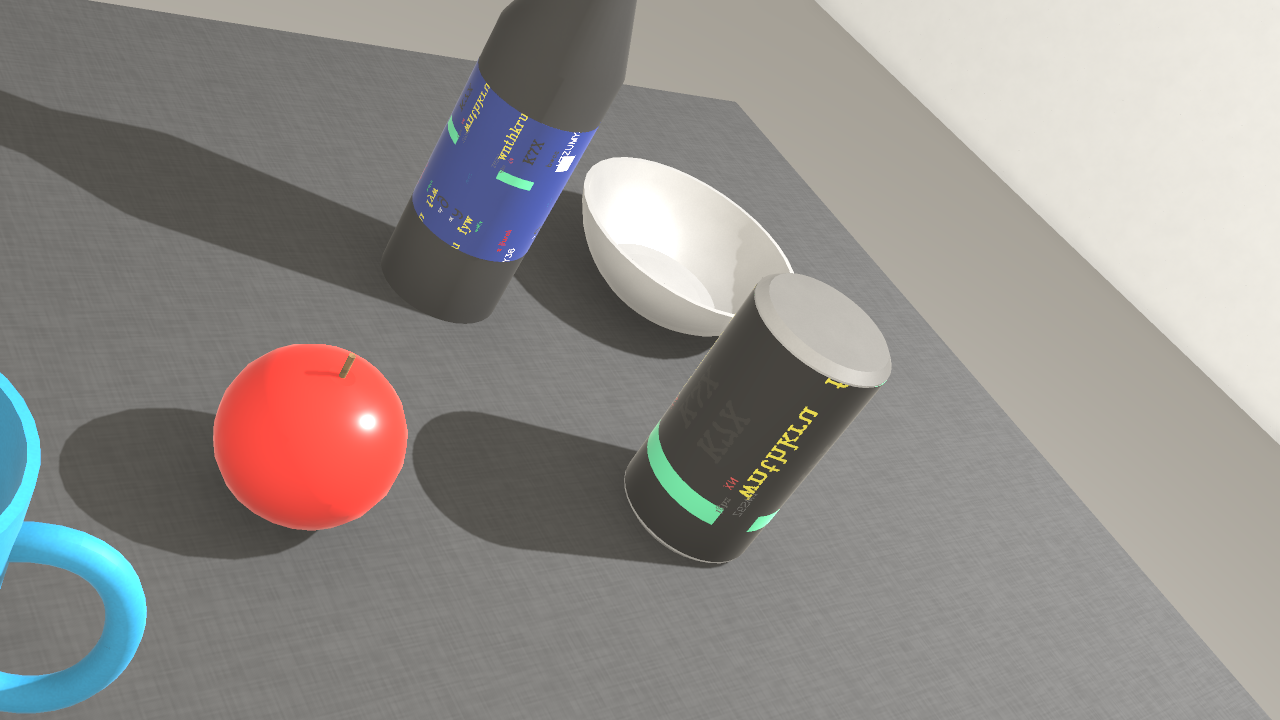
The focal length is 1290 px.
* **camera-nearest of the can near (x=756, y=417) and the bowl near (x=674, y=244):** can
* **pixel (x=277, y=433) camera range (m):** 0.43
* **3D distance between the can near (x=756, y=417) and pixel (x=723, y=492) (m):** 0.04
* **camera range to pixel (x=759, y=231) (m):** 0.75
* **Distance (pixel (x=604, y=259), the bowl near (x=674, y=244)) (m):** 0.10
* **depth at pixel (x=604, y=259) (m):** 0.66
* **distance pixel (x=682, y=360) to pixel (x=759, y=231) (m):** 0.11
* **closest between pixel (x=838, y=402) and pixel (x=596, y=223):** pixel (x=838, y=402)
